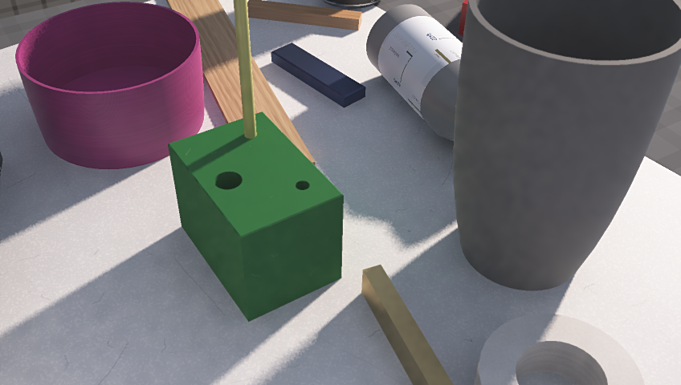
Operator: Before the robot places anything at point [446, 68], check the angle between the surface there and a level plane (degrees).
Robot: 26
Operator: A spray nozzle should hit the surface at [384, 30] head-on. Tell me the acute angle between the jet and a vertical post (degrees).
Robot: 48
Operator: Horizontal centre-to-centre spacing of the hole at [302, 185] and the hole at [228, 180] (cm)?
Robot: 3.0
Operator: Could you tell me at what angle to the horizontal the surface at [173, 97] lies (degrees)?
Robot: 89
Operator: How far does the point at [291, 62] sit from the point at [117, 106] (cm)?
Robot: 12.2
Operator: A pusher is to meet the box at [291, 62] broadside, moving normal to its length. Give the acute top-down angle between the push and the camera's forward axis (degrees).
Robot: 47
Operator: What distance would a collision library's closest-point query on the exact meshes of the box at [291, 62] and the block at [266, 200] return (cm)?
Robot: 8.0
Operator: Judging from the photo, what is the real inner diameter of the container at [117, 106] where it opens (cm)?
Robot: 8.6
